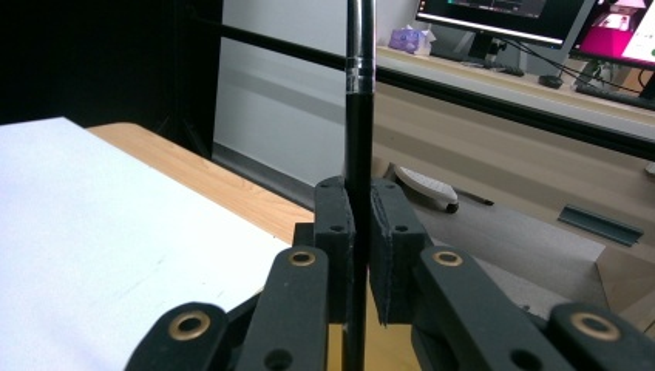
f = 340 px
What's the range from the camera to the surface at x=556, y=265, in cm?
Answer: 153.2 centimetres.
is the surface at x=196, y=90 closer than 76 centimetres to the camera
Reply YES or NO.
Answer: NO.
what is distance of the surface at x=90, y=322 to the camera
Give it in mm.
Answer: 225 millimetres.
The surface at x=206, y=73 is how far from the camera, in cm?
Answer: 142.3 centimetres.
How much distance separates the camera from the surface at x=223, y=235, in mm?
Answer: 330 millimetres.
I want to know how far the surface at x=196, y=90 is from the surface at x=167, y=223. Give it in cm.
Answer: 126.5 centimetres.
